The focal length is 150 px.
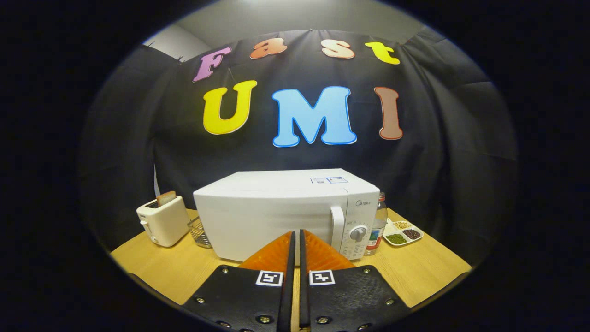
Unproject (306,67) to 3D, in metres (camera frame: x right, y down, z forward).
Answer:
(0.039, -0.582, 0.563)

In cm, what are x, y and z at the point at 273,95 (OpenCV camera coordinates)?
(-11.4, -39.2, 58.4)

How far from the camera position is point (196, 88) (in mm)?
606

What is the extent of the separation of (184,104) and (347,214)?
3.312 feet

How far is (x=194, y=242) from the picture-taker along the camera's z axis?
381mm

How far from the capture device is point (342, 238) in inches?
11.41

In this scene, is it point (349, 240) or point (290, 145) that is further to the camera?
point (290, 145)

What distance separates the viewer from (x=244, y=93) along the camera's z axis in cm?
59.1

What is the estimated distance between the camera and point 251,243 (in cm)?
28.7

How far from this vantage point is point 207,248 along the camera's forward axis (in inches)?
14.29

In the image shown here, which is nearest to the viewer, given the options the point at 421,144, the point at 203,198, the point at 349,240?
the point at 203,198

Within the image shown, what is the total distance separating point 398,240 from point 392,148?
447mm

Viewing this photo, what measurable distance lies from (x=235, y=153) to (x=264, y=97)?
32.0cm

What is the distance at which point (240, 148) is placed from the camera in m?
0.62

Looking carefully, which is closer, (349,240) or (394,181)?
(349,240)

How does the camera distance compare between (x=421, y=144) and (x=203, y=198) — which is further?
(x=421, y=144)

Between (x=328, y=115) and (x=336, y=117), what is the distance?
0.105ft

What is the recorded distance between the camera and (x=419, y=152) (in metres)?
0.56

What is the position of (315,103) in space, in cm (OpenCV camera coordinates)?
(7.2, -32.5, 56.7)

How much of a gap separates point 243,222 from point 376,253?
375 millimetres

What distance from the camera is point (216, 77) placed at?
0.60m

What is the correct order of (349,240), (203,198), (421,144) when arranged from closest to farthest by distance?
(203,198)
(349,240)
(421,144)

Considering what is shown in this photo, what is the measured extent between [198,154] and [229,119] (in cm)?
25.9
